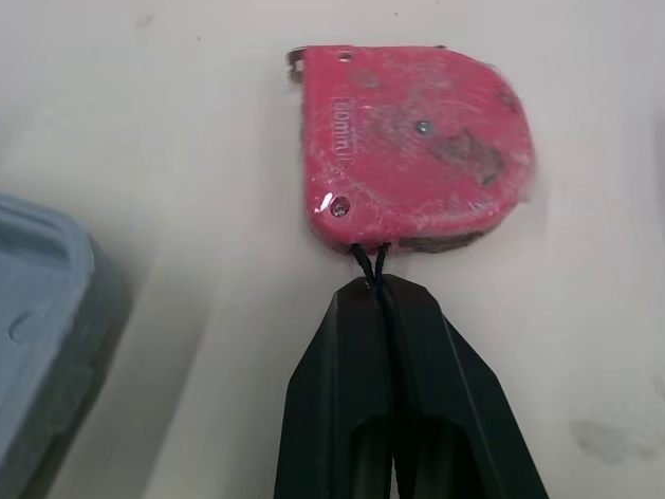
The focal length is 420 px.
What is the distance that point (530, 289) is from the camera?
4.03 inches

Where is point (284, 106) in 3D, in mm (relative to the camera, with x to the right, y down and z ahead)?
(-14, -43, 126)

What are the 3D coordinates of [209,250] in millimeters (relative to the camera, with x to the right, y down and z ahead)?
(-31, 0, 105)

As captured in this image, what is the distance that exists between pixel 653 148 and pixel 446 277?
7.7 cm

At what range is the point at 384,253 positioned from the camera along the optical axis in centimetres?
9.9

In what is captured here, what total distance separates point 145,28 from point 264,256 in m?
0.097

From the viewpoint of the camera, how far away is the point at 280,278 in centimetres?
10.2

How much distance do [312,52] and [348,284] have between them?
6.5 cm

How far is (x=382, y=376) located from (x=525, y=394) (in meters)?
0.048

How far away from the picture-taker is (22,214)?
92mm

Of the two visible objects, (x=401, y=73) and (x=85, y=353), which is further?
(x=401, y=73)

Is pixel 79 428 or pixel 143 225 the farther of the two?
pixel 143 225

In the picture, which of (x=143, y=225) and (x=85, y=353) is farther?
(x=143, y=225)

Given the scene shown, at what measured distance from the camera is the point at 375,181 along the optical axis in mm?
98

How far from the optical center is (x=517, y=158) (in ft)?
0.331

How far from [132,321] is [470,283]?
0.265ft

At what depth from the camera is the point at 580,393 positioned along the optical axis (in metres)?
0.093

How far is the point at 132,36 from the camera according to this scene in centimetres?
13.9

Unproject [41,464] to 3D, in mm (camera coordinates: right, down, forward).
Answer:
(-58, 43, 83)

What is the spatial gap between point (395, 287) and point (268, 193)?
0.046m

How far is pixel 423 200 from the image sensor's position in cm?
9.6
